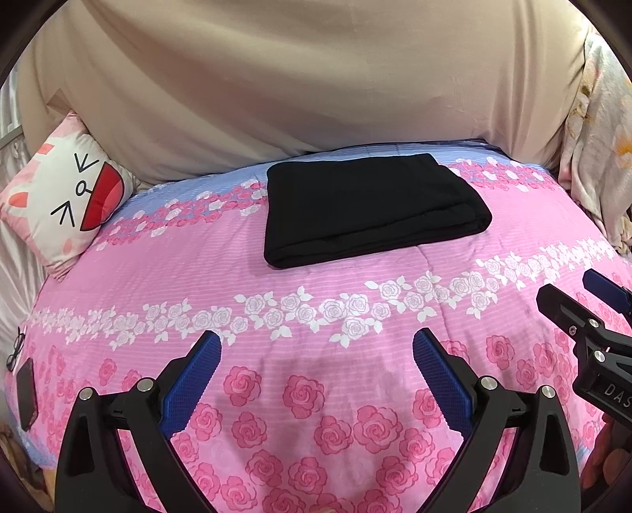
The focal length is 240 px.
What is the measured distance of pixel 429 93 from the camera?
338 millimetres

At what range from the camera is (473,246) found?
271mm

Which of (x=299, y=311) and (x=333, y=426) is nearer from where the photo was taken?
(x=333, y=426)

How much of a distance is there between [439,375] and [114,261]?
0.508 m

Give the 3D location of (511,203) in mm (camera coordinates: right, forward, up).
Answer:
(354, 332, 112)

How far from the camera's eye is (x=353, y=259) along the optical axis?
280mm

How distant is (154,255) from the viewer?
33.6 centimetres

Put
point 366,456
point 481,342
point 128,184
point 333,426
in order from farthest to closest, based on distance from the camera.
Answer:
1. point 128,184
2. point 481,342
3. point 333,426
4. point 366,456

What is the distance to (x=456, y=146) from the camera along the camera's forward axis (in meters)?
0.480

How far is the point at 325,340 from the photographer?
212mm

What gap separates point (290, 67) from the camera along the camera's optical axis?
29.8cm

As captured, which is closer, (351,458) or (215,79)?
(351,458)

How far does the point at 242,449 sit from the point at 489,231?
387 mm

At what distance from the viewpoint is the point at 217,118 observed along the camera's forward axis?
1.292ft

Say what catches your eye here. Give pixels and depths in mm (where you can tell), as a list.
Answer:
- pink rose-patterned bedspread (316, 316): 231 mm
- beige sheet (316, 79): 320 mm
- dark phone (27, 395)
- white cartoon-face cushion (63, 201)
- black pants (367, 207): 276 mm

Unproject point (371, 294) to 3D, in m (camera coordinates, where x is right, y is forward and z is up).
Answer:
(0.055, 0.243, -0.030)

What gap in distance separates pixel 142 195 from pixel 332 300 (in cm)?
61.7

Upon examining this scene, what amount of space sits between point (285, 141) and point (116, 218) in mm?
484
